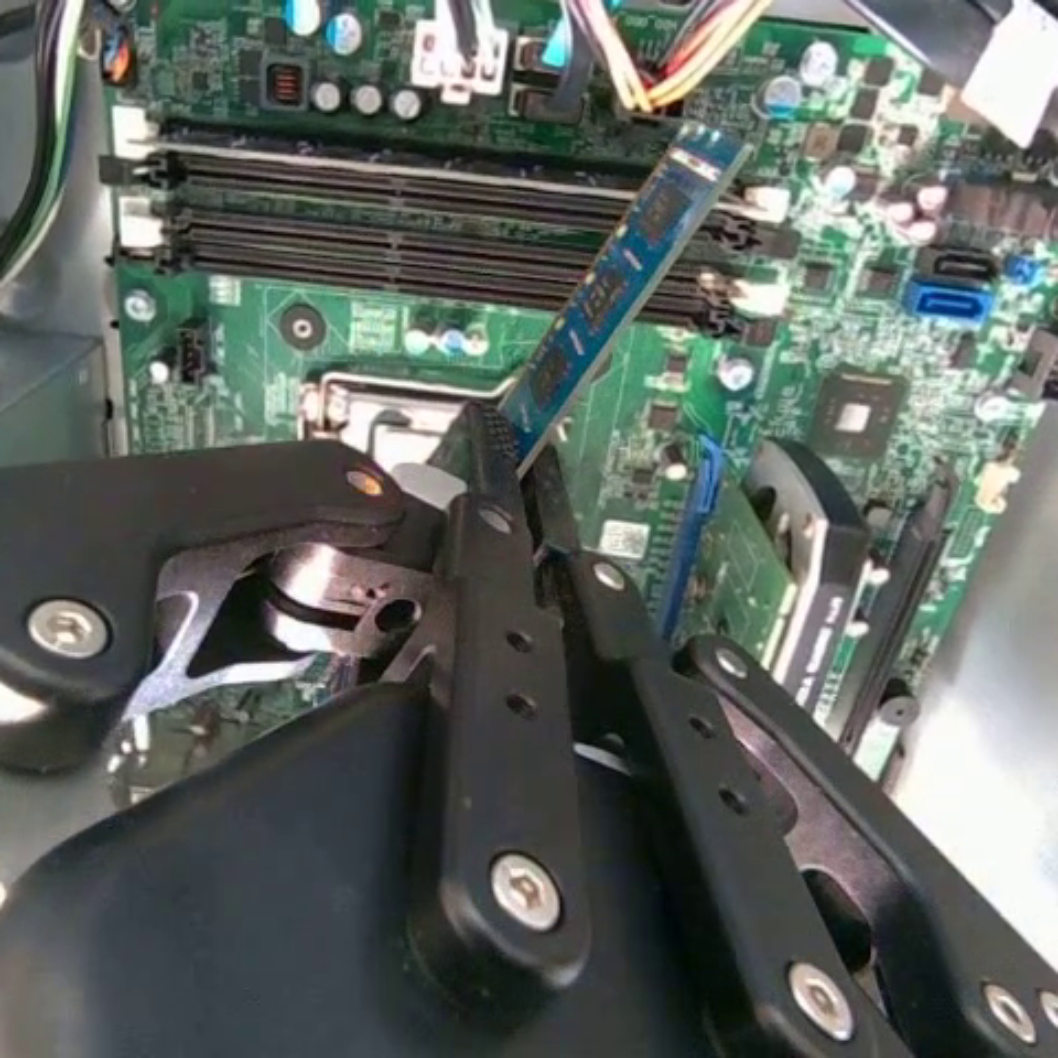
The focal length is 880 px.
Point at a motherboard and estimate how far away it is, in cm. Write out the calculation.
Location: (360, 230)
Edge pixels: (107, 69), (1022, 469)
Size in pixels = sqrt((1022 - 107)**2 + (469 - 69)**2) = 999 px
True size ~ 24.8 cm
Depth = focal length * true size / size in pixels = 880 * 24.8 / 999 = 21.8 cm
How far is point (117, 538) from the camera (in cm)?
8.3
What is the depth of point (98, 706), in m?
0.068
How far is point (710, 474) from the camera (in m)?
0.226
